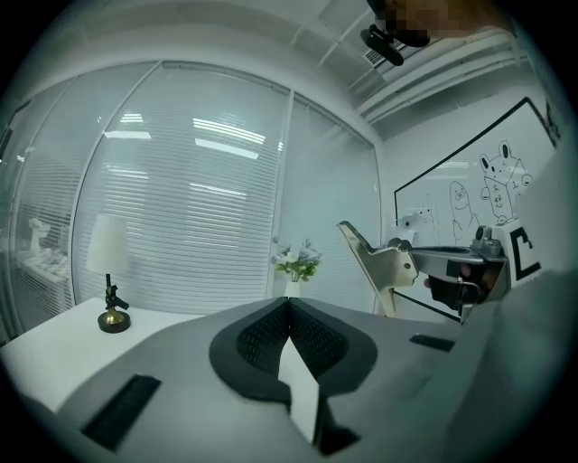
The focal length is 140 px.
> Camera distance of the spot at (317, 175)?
0.891 m
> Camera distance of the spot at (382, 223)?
1.185 m
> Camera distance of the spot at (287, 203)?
0.768 m
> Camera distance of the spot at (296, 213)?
0.790 m
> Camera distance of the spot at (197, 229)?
0.559 m
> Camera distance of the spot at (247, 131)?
0.683 m
